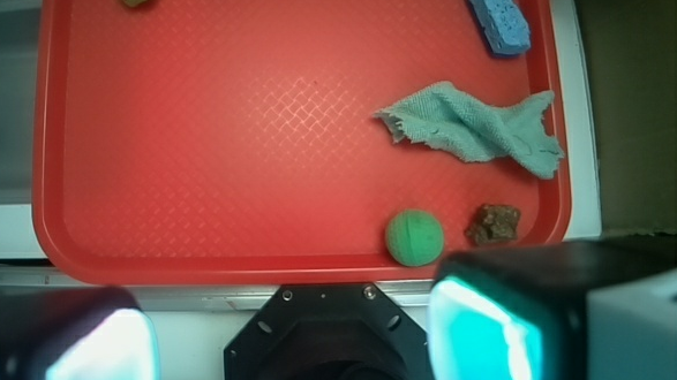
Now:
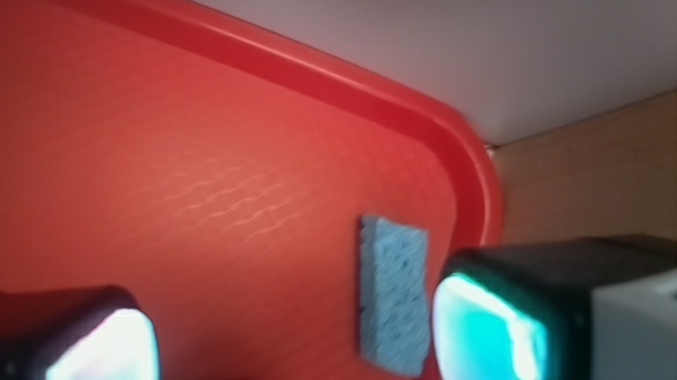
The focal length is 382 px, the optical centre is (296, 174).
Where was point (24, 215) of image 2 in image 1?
[287, 45]
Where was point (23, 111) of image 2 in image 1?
out of view
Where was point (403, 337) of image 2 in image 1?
[513, 28]
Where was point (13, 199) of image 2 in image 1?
[277, 40]
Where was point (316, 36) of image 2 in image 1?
out of view
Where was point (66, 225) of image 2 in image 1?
[310, 42]
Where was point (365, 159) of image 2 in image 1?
out of view
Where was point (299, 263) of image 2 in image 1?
[438, 20]
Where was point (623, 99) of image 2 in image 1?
out of view
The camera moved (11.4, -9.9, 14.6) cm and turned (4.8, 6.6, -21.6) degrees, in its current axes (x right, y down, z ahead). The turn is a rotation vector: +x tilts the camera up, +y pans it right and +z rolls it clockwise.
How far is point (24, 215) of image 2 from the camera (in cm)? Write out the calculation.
Match in image 1: (287, 45)
Lens distortion: too large to triangulate
Estimated depth ≈ 16.4 cm
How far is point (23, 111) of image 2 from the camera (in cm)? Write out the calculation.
Match in image 1: out of view, so can't triangulate
Estimated depth ≈ 17.1 cm
